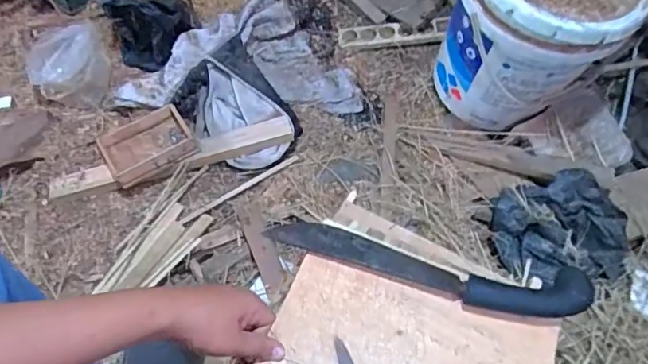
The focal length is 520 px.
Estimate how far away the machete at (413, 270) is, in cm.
58.2
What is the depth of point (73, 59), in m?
1.03
